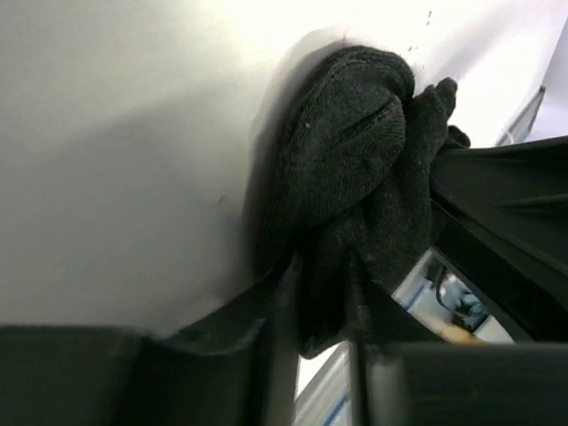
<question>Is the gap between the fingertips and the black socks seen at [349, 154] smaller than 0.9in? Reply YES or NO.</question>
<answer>NO.</answer>
